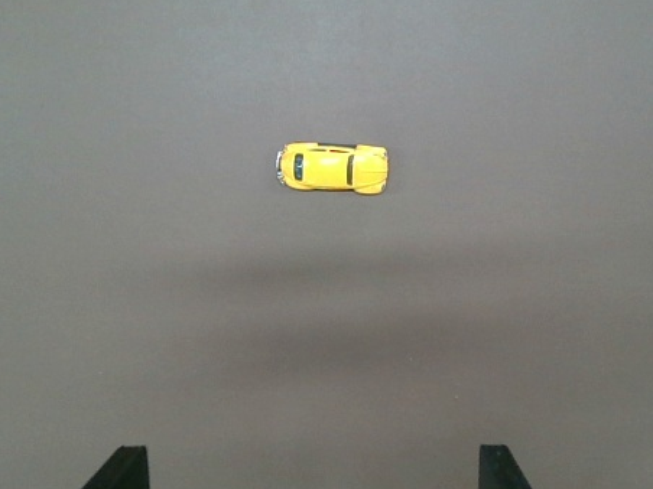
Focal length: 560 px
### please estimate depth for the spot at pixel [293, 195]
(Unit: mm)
575 mm

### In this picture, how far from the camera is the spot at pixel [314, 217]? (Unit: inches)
22.8 in

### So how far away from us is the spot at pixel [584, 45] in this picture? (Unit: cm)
53.7 cm

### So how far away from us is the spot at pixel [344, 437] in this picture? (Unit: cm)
63.4 cm

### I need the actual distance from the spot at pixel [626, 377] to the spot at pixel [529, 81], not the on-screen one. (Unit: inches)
13.7 in

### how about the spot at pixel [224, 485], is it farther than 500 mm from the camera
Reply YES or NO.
YES

